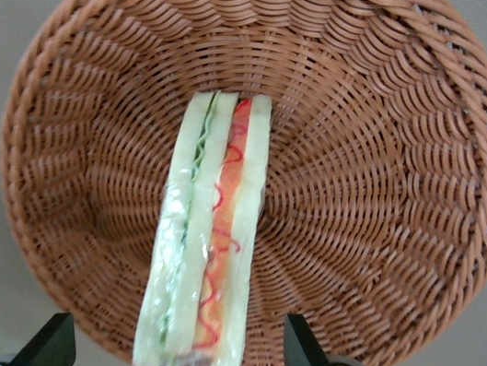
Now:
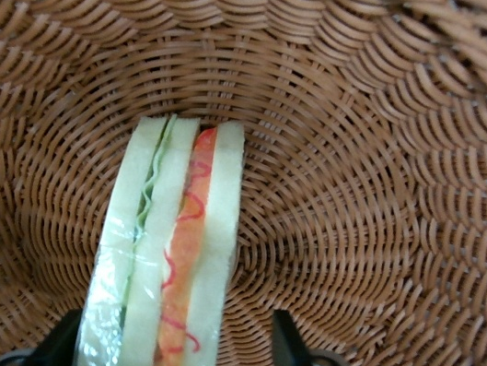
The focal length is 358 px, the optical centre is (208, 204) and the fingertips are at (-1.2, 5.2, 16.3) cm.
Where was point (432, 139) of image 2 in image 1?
[412, 108]
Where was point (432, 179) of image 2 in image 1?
[414, 140]
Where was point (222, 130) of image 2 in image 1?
[255, 100]
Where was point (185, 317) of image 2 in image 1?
[230, 228]
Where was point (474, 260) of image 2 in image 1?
[446, 201]
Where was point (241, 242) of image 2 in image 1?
[267, 191]
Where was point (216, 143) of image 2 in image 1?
[251, 110]
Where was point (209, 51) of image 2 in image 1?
[245, 43]
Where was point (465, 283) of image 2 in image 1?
[440, 221]
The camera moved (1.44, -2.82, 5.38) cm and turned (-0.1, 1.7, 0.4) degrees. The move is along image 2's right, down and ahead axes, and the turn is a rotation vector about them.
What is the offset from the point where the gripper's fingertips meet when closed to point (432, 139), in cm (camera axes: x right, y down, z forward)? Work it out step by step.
Match in image 1: (412, 108)
Lens distortion: small
Corrected for the turn = (412, 108) rotated by (0.1, -1.7, -0.4) degrees = (398, 108)
Disparity in x = 398 - 432 = -34 px
Pixels from centre = 398 - 208 = 190 px
Depth = (focal length × move right - pixels from centre × move ahead) / disparity = (358 × 1.44 - 190 × 5.38) / (-34) = (515.52 - 1022.2) / (-34) = -506.68 / (-34) = 14.9 cm
Right of the camera = (x - centre x) × depth / focal length = (432 - 208) × 14.9 / 358 = 9.3 cm
Down from the camera = (y - centre y) × depth / focal length = (139 - 204) × 14.9 / 358 = -2.7 cm
From the fingertips = (right, down, depth) - fingertips = (9.3, -2.7, 14.9) - (-1.2, 5.2, 16.3) = (10.5, -7.9, -1.4) cm
Between the fingers? no
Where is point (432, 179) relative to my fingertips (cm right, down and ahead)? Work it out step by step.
Match in image 1: (414, 140)
Lens distortion: small
Corrected for the turn = (414, 140) rotated by (0.1, -1.7, -0.4) degrees = (400, 139)
Disparity in y = 139 - 179 = -40 px
Pixels from centre = 139 - 204 = -65 px
Depth = (focal length × move down - pixels from centre × move ahead) / disparity = (358 × (-2.82) - (-65) × 5.38) / (-40) = (-1009.56 - (-349.7)) / (-40) = -659.86 / (-40) = 16.5 cm
Right of the camera = (x - centre x) × depth / focal length = (432 - 208) × 16.5 / 358 = 10.3 cm
Down from the camera = (y - centre y) × depth / focal length = (179 - 204) × 16.5 / 358 = -1.2 cm
From the fingertips = (right, down, depth) - fingertips = (10.3, -1.2, 16.5) - (-1.2, 5.2, 16.3) = (11.5, -6.4, 0.2) cm
Between the fingers? no
